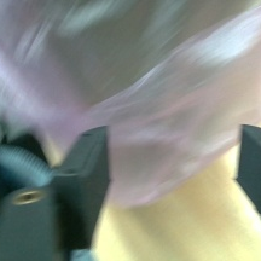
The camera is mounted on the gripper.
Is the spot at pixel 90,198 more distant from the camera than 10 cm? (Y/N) N
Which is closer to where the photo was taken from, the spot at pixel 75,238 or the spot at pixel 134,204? The spot at pixel 75,238
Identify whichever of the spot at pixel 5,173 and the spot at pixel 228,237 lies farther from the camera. The spot at pixel 5,173
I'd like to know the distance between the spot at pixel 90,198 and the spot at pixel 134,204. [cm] 16.0 cm
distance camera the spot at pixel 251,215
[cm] 20.5 cm
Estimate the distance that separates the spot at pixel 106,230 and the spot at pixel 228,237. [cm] 9.7 cm
